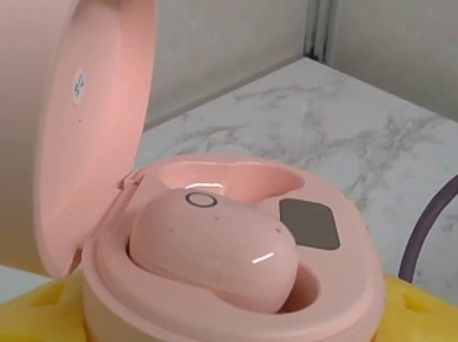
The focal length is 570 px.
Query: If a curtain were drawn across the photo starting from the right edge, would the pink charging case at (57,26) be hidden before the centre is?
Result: no
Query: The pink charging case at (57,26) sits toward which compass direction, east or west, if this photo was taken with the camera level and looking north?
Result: west
